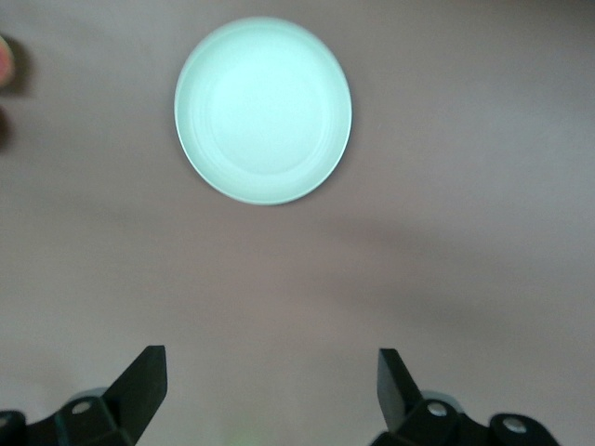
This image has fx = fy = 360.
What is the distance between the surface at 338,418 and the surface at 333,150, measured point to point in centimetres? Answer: 44.8 cm
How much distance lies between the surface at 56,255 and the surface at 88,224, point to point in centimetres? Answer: 7.5 cm
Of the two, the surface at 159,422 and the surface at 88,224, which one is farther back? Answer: The surface at 159,422
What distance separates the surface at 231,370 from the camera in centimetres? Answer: 58.5 cm
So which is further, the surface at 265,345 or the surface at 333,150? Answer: The surface at 265,345
